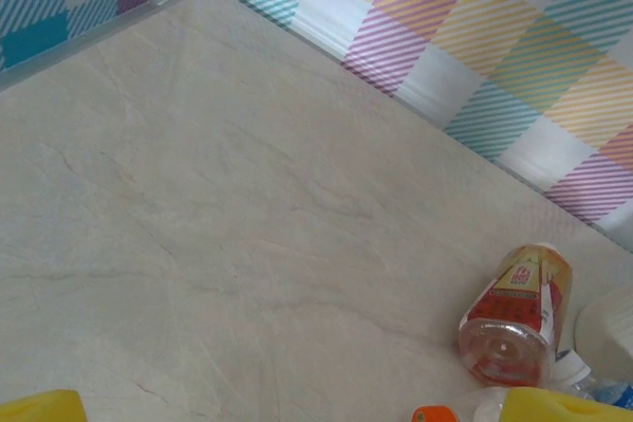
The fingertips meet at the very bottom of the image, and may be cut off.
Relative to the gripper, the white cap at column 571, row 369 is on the right.
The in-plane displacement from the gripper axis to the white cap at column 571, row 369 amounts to 23.8 cm to the right and 16.7 cm down.
